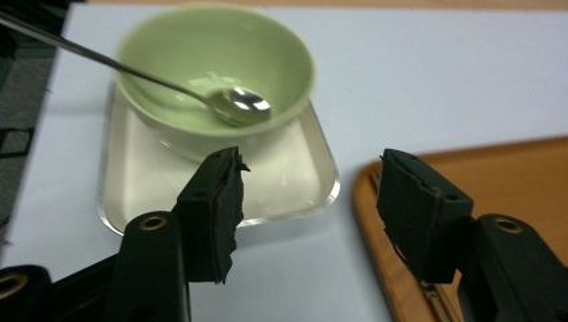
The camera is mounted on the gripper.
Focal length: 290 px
### How much depth separates point (73, 46) from point (239, 39)? A rough figure will do. Tell me briefly.
The depth gap between point (73, 46) and the farther point (239, 39) is 8 centimeters.

### How far away from the viewer does the small tray at (281, 181) sit? A rough figure will do. Tell me briefly.
Seen from the camera, the small tray at (281, 181) lies at a depth of 21 centimeters.

### How far away from the viewer does the bowl at (213, 61) sit? A rough figure will do. Tell me briefly.
In this image, the depth of the bowl at (213, 61) is roughly 23 centimeters.

### In this picture, how far from the camera is point (4, 154)? A rough figure will do. Tell me briefly.
Along the camera's viewing axis, point (4, 154) is 84 centimeters out.

